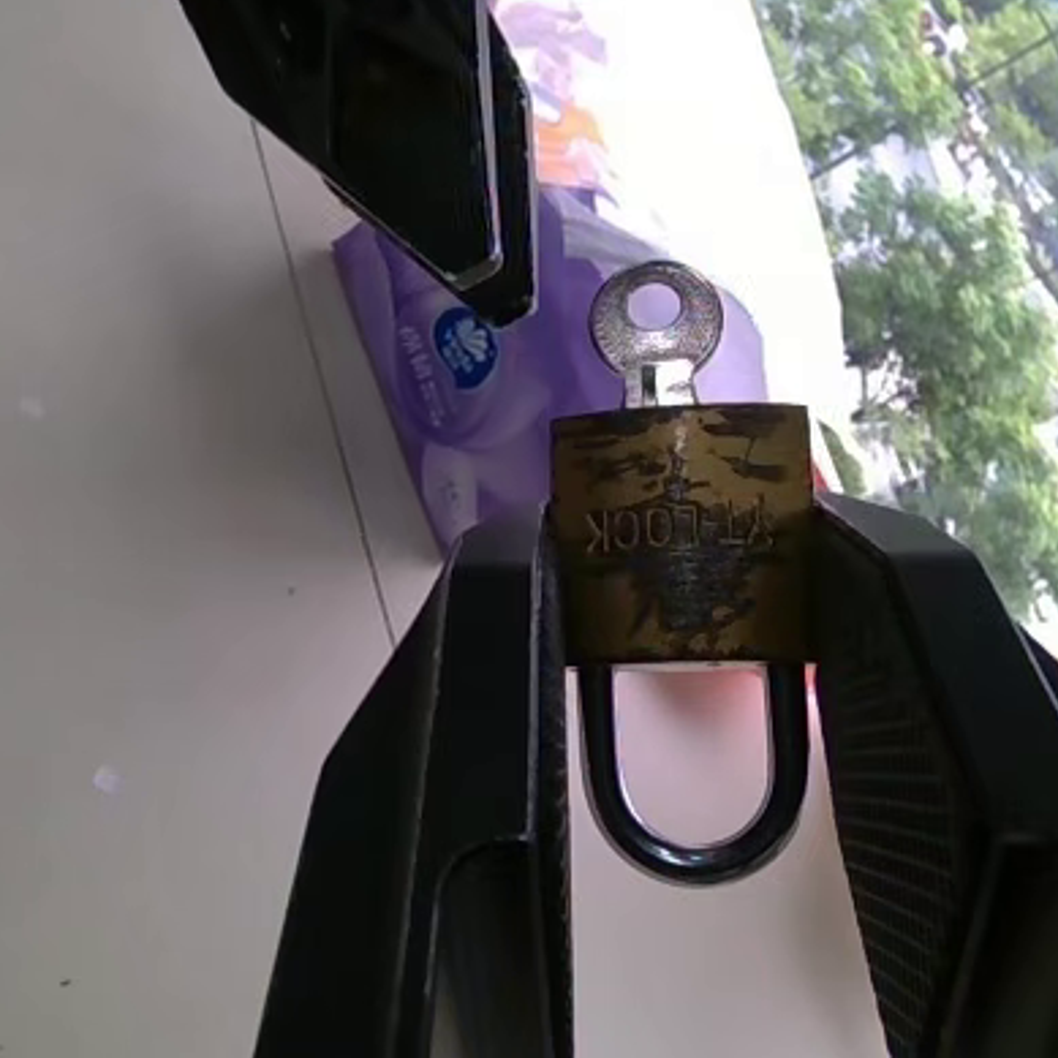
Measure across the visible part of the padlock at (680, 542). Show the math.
True span ≈ 6.2 cm
Endpoints: (673, 879), (686, 267)
Span in pixels = √((686 − 673)² + (879 − 267)²) = 612 px
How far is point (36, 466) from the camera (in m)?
0.254
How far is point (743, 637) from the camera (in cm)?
9.4
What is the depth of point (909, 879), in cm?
6.8
